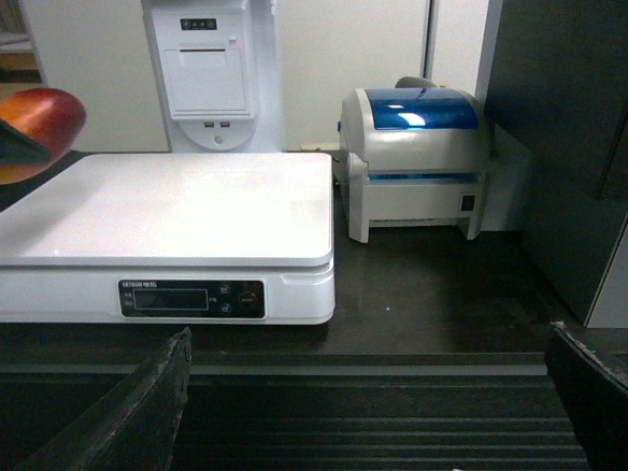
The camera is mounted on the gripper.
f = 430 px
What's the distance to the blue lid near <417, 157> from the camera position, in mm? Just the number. 510
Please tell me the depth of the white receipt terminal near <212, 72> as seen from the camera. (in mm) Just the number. 605
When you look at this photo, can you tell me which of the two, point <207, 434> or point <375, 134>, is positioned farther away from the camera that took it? point <375, 134>
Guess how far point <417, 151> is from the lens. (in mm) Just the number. 507
